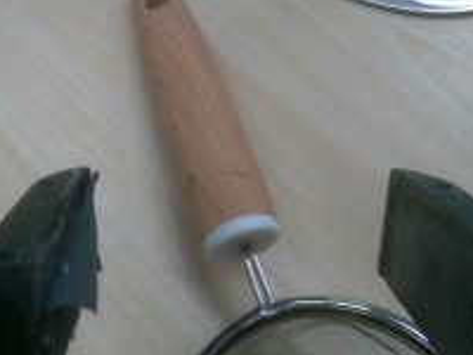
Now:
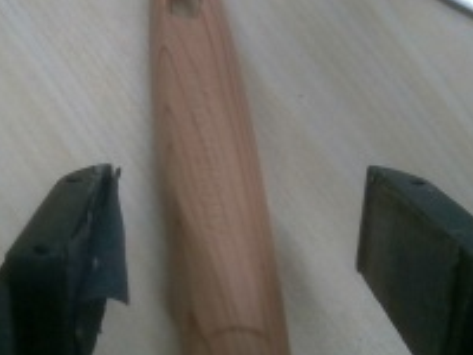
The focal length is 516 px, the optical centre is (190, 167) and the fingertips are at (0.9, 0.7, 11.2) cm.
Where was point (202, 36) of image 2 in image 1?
[175, 19]
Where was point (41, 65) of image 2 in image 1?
[57, 60]
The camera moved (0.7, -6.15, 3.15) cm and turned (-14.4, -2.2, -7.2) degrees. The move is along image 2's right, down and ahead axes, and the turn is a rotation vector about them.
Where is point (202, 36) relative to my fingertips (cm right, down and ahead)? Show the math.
Same point in image 1: (175, 19)
Lens distortion: small
Corrected for the turn = (175, 19) rotated by (14.4, 2.2, 7.2) degrees = (224, -135)
Shift in y = -135 - 36 = -171 px
Pixels from centre = -135 - 167 = -302 px
Depth = (focal length * move down - pixels from centre * move ahead) / shift = (516 * (-6.15) - (-302) * 3.15) / (-171) = (-3173.4 - (-951.3)) / (-171) = -2222.1 / (-171) = 13.0 cm
Right of the camera = (x - centre x) * depth / focal length = (202 - 190) * 13.0 / 516 = 0.3 cm
Down from the camera = (y - centre y) * depth / focal length = (36 - 167) * 13.0 / 516 = -3.3 cm
From the fingertips = (right, down, depth) - fingertips = (0.3, -3.3, 13.0) - (0.9, 0.7, 11.2) = (-0.6, -4.0, 1.8) cm
If I closed now, would that point be between the fingertips? no
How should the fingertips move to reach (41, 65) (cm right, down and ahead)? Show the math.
Same point in image 1: (57, 60)
Lens distortion: small
Corrected for the turn = (57, 60) rotated by (14.4, 2.2, 7.2) degrees = (91, -101)
Shift in y = -101 - 65 = -166 px
Pixels from centre = -101 - 167 = -268 px
Depth = (focal length * move down - pixels from centre * move ahead) / shift = (516 * (-6.15) - (-268) * 3.15) / (-166) = (-3173.4 - (-844.2)) / (-166) = -2329.2 / (-166) = 14.0 cm
Right of the camera = (x - centre x) * depth / focal length = (41 - 190) * 14.0 / 516 = -4.0 cm
Down from the camera = (y - centre y) * depth / focal length = (65 - 167) * 14.0 / 516 = -2.8 cm
From the fingertips = (right, down, depth) - fingertips = (-4.0, -2.8, 14.0) - (0.9, 0.7, 11.2) = (-4.9, -3.5, 2.8) cm
If I closed now, would that point be between the fingertips? no
